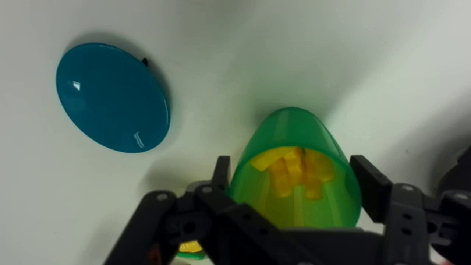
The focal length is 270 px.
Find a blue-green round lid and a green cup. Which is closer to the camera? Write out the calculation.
Blue-green round lid: pixel (112, 97), depth ≈ 21.7 cm
Green cup: pixel (294, 126), depth ≈ 16.2 cm
Comparison: 16.2 < 21.7
Answer: green cup
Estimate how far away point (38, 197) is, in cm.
31.5
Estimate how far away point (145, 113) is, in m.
0.219
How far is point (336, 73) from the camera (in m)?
0.184
